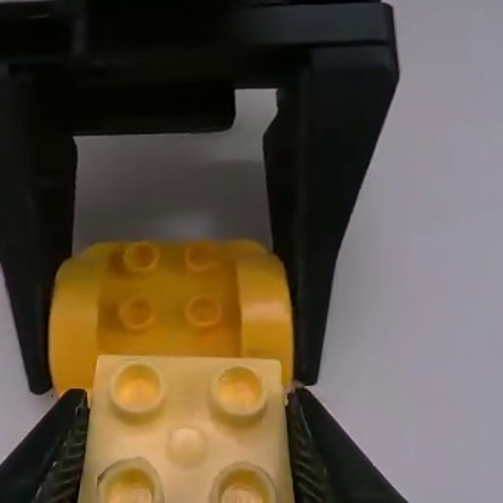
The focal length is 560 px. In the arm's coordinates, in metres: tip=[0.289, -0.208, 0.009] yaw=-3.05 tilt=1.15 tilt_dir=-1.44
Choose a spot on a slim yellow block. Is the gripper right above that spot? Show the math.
Slim yellow block: pixel (187, 467)
Spot straight below the gripper: (182, 422)
Error right in the picture ≈ 0.001 m
Error up in the picture ≈ -0.008 m
Picture right, in the arm's axes = (cos(yaw), sin(yaw)) = (cos(-3.05), sin(-3.05)) = (-0.996, -0.091)
Picture up, in the arm's axes = (-sin(yaw), cos(yaw)) = (0.091, -0.996)
Move = error right * picture right + error up * picture up = 0.001 * (-0.996, -0.091) + (-0.008) * (0.091, -0.996) = (-0.002, 0.008) m
Goal = tip + move = (0.289, -0.208) + (-0.002, 0.008) = (0.287, -0.200) m
Length of the move = sqrt((-0.002)^2 + 0.008^2) = 0.008 m
Lined up (within 0.02 m)? 0.008 < 0.02, so yes
